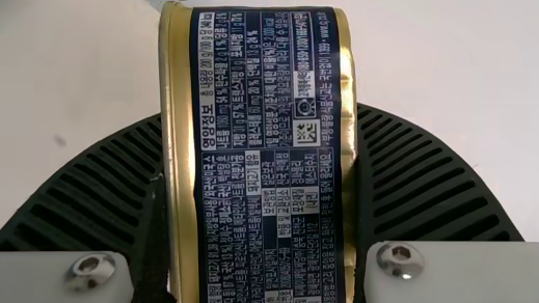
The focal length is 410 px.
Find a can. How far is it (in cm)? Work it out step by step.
Location: (259, 99)
Endpoints: (166, 174), (353, 164)
Apparent span = √((353 − 166)² + (174 − 164)²) = 187 px
Physical span ≈ 4.6 cm
Depth = focal length × physical span ÷ apparent span = 410 × 4.6 ÷ 187 = 10.1 cm
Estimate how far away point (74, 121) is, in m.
0.385
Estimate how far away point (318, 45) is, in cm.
10.2
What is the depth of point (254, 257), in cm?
10.1
